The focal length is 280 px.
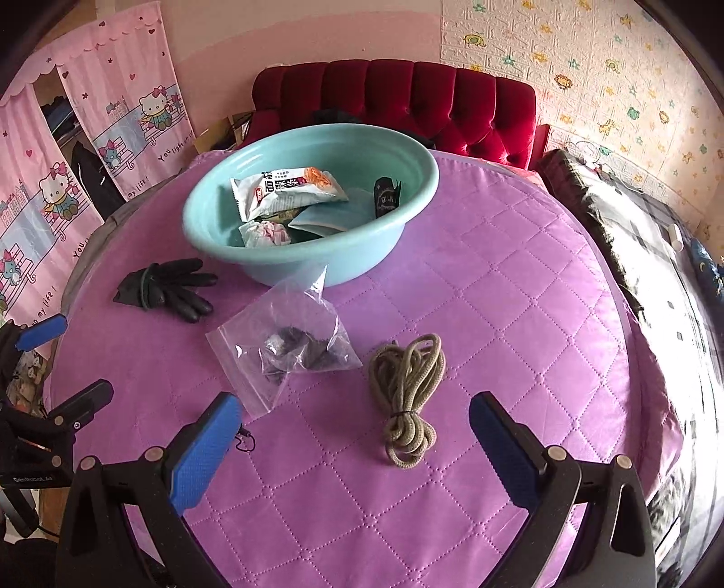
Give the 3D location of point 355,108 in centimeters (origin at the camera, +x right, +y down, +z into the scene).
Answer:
(-0.5, -83.9, 91.0)

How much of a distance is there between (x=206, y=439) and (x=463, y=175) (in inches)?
18.32

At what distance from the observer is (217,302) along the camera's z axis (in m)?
0.286

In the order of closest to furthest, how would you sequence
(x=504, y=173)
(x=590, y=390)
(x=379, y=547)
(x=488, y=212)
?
(x=379, y=547) < (x=590, y=390) < (x=488, y=212) < (x=504, y=173)

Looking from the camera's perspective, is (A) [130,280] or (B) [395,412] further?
(A) [130,280]

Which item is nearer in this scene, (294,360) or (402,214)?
(402,214)

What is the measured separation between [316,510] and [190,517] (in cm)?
12.1

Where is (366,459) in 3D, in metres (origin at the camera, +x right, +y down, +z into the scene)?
(0.007, 0.110, 0.190)

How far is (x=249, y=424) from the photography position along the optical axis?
213 mm

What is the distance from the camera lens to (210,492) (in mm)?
179

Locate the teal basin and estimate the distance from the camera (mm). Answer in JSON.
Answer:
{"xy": [311, 199], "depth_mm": 302}

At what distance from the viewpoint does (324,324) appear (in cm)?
21.0

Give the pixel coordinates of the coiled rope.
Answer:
[407,397]

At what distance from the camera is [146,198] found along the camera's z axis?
430 mm

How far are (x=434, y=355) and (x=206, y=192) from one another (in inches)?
11.70

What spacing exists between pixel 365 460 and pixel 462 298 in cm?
17.3

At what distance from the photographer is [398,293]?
0.891 feet

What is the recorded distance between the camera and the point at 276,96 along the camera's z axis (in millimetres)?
913

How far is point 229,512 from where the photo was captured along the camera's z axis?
16.9cm
